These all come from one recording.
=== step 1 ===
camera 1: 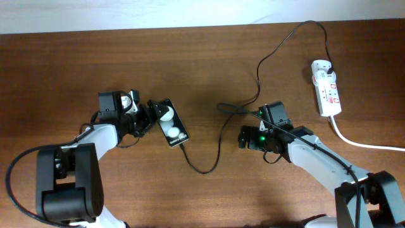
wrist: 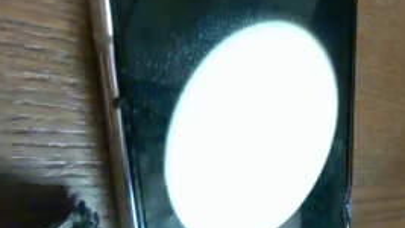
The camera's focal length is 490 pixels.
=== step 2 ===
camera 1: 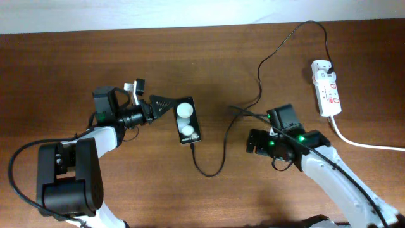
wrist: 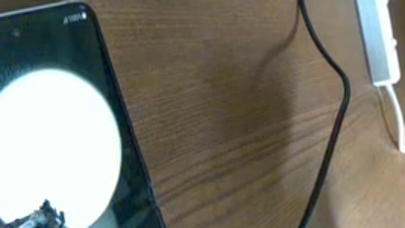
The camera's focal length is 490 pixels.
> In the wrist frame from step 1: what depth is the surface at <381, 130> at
Somewhere near 16.9 cm.
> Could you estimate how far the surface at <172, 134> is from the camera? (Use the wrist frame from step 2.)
24.4 cm.
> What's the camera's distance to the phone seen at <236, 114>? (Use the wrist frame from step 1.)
11.5 cm from the camera.
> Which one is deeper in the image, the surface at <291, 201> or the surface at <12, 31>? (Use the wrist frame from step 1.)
The surface at <291, 201> is further away.
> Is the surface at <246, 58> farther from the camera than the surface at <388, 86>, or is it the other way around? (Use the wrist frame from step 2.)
The surface at <388, 86> is the farther one.
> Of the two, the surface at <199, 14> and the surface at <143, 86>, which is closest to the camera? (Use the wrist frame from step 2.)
The nearer one is the surface at <143, 86>.
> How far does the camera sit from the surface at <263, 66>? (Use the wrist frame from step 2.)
The camera is 32.9 cm from the surface at <263, 66>.
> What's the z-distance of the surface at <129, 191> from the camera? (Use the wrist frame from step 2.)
Roughly 20.9 cm from the viewpoint.
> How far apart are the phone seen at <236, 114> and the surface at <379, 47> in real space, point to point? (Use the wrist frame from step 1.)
7.1 cm
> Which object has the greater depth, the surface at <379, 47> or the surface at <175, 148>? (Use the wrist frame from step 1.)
The surface at <379, 47> is further away.
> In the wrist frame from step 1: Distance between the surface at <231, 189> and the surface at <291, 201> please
The distance is about 2.3 cm.
